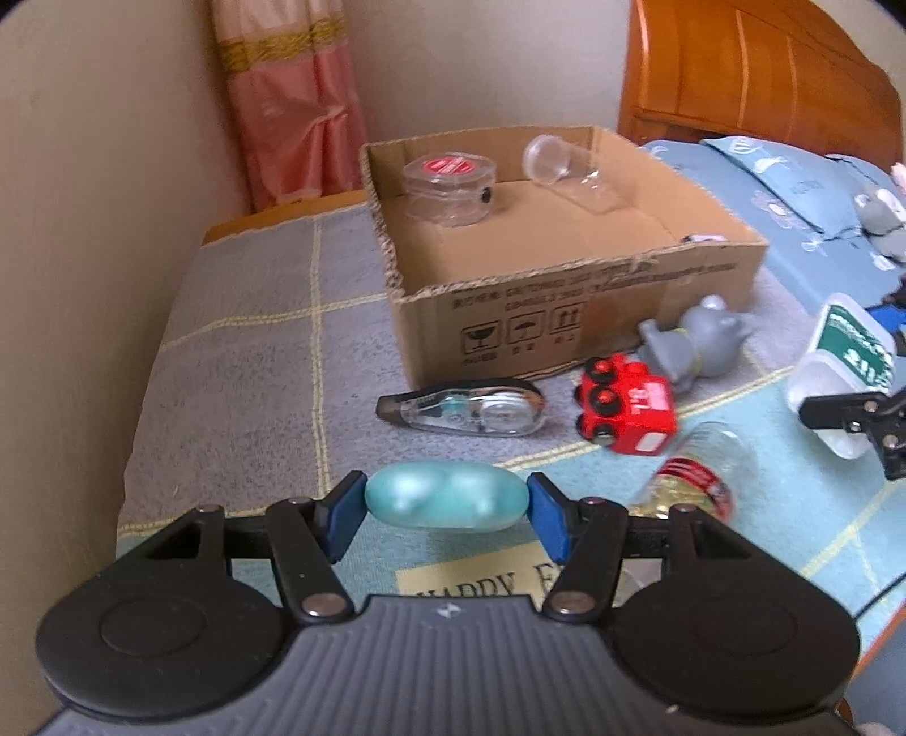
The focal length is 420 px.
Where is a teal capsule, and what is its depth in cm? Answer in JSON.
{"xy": [426, 494], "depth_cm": 12.4}
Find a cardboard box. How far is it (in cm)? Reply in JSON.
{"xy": [545, 285], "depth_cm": 19.0}
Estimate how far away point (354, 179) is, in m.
0.733
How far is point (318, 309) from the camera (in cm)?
28.9
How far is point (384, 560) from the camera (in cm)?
18.1
